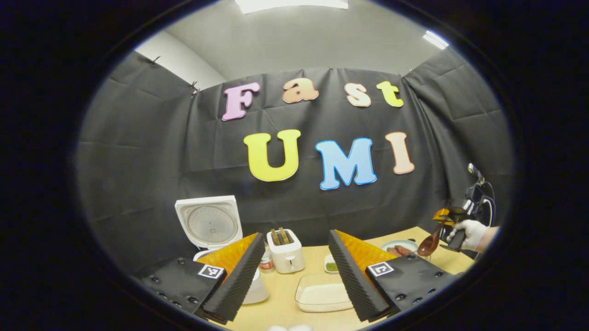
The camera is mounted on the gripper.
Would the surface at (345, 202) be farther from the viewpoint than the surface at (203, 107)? No
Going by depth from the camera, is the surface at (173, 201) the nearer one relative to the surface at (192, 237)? No
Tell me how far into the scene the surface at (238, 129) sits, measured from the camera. Around 93.2 centimeters.
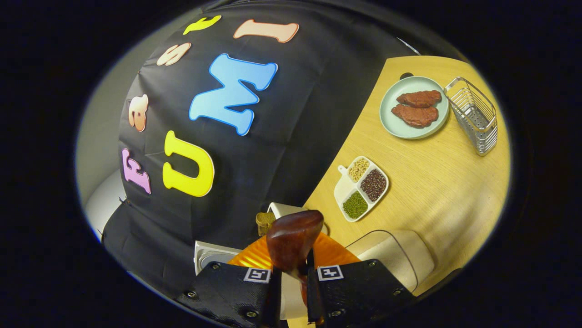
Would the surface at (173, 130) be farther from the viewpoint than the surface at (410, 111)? Yes
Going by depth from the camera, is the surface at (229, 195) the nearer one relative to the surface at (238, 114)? No
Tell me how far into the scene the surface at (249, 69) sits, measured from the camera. Around 42.4 centimeters.
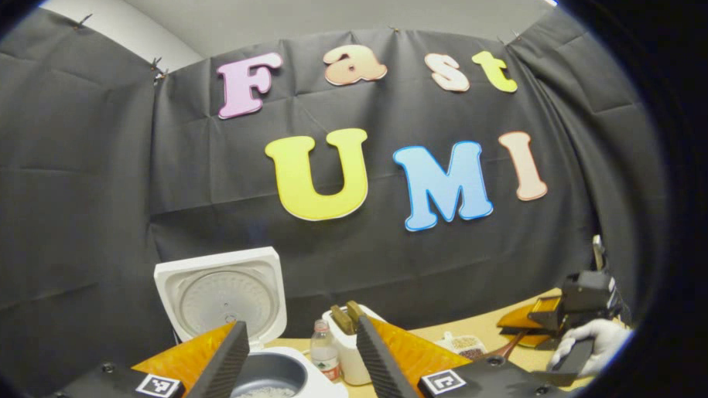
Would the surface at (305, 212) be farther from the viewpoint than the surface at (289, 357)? Yes
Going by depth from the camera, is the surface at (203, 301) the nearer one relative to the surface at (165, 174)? Yes
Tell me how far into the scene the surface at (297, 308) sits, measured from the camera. Around 79.4 centimeters.
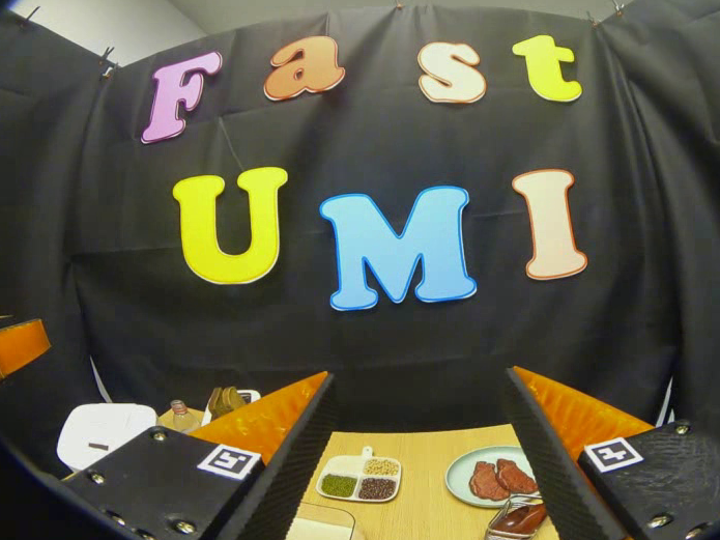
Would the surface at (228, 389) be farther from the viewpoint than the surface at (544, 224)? No
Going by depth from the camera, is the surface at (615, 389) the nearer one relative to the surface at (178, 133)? Yes
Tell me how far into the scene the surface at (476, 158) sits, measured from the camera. Around 73.9 centimeters.
